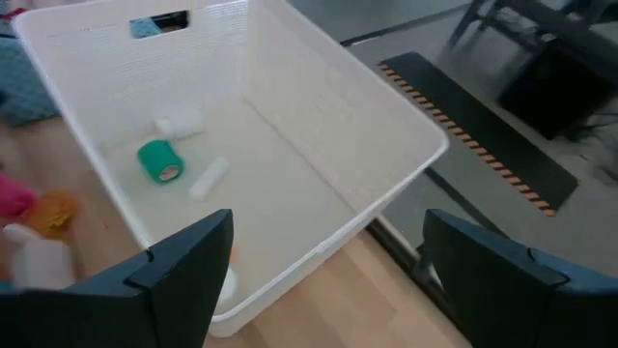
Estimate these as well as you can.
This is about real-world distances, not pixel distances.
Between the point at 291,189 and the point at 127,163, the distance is 24.8 cm.
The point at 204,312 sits 8.2 cm from the camera.
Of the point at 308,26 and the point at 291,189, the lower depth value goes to the point at 308,26.
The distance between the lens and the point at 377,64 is 229.3 cm.
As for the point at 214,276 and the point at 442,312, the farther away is the point at 442,312.
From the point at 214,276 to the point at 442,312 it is 45.1 cm.
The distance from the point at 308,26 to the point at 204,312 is 40.1 cm.
